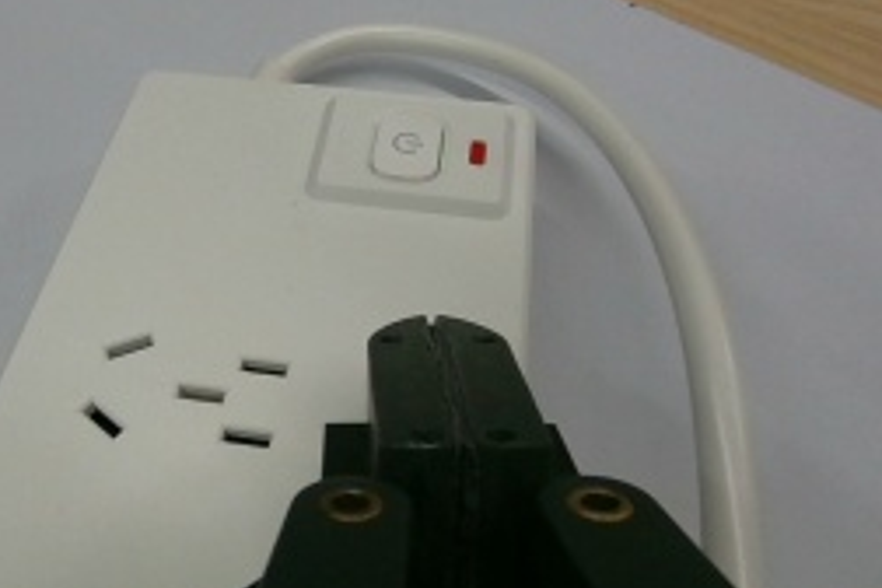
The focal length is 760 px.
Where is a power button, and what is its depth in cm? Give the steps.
Position in the image: (411, 134)
Edges: (377, 143), (439, 152)
Size in the image = sqrt((439 - 377)^2 + (152 - 143)^2) = 63 px
True size ≈ 1.2 cm
Distance from the camera = focal length * true size / size in the image = 760 * 1.2 / 63 = 14.5 cm
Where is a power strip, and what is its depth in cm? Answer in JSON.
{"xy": [302, 215], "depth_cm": 14.3}
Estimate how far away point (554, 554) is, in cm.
6.7
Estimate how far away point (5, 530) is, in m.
0.111
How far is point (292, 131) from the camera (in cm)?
15.5
